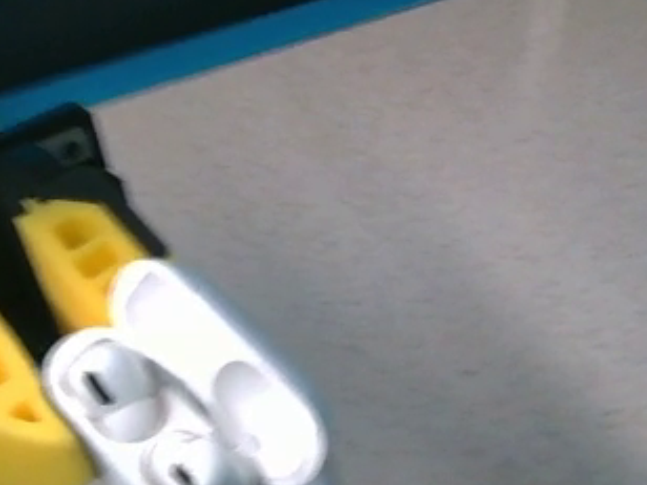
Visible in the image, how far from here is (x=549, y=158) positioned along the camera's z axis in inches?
25.43

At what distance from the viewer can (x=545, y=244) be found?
0.581 m

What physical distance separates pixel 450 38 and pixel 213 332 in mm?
656

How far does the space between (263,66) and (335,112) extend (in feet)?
0.324

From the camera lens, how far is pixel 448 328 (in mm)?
535

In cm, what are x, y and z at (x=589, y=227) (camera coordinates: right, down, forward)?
(19.3, -1.1, 59.0)

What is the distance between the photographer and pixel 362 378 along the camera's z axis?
1.680 feet

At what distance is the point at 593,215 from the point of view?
0.598 metres

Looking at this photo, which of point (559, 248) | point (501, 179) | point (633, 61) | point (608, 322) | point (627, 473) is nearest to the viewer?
point (627, 473)

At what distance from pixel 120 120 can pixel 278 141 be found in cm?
14.3

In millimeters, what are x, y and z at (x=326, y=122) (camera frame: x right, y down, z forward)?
(3, -101, 694)

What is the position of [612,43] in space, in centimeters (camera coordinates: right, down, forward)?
(26.9, -18.6, 75.2)

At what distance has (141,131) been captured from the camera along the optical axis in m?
0.703

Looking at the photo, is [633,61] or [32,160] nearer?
[32,160]

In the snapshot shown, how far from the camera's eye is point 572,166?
2.088ft

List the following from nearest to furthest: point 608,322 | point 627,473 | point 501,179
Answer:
point 627,473, point 608,322, point 501,179

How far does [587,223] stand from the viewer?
0.593 m

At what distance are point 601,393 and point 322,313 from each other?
18.5 centimetres

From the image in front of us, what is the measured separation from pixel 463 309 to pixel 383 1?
422 mm

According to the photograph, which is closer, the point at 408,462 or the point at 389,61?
the point at 408,462

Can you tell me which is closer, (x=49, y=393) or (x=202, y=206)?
(x=49, y=393)

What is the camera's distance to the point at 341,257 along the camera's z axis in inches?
23.05

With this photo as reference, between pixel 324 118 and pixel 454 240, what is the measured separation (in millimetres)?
177
